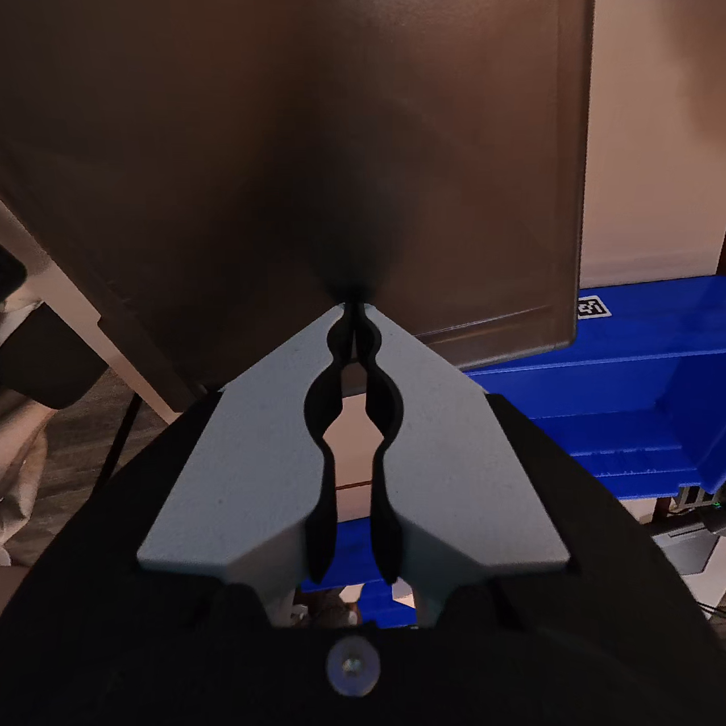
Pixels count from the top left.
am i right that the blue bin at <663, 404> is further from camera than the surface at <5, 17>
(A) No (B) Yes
B
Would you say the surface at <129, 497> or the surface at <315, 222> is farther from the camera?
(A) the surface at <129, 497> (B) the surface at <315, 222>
B
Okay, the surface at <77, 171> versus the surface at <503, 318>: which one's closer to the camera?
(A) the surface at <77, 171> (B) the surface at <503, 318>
A
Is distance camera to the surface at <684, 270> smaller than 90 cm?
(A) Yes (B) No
A
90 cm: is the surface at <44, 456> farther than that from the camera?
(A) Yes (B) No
B
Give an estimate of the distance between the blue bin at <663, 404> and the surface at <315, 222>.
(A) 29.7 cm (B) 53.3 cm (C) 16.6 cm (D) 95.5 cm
B
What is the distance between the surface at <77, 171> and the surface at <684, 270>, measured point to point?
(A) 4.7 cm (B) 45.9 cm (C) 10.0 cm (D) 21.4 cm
B
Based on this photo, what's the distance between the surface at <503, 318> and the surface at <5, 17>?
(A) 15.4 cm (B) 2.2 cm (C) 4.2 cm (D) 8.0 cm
A
